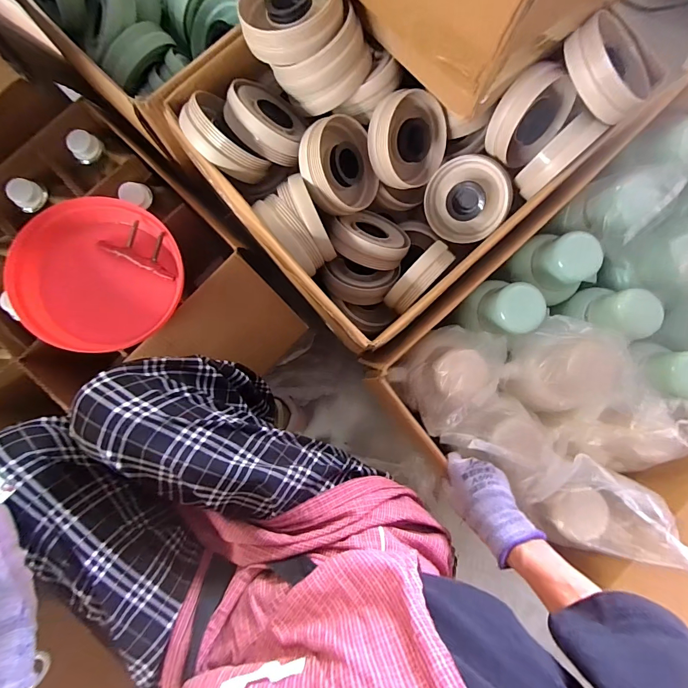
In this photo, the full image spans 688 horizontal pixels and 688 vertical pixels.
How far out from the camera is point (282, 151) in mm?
537

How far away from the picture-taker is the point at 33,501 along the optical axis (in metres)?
0.367

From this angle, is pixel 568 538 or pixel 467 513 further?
pixel 568 538

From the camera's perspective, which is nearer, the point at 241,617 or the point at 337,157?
the point at 241,617

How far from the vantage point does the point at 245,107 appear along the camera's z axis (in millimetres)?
508

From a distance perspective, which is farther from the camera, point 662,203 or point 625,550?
point 662,203

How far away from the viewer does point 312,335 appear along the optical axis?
720mm

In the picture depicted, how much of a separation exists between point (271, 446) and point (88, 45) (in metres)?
0.706

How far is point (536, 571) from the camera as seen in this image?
39.1 centimetres

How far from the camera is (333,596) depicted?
0.326 metres

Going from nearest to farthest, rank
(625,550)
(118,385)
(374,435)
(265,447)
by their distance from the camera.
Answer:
(118,385)
(265,447)
(625,550)
(374,435)

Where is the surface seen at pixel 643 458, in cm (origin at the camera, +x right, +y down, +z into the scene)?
(43.7, 16.7, 55.1)

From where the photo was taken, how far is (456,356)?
0.546m

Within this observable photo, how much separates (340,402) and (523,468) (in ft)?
1.303

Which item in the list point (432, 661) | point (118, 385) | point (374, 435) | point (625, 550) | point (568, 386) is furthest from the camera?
point (374, 435)

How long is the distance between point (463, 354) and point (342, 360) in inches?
12.98

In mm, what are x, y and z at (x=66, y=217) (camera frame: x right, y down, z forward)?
(-403, -183, 548)

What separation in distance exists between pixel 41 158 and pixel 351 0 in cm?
52.1

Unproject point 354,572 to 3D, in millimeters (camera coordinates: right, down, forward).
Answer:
(9, 199, 328)

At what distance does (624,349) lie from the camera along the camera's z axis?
537 mm

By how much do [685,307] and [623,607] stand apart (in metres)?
0.589

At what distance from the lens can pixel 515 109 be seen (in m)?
0.513

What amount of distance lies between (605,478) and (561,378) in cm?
14.4
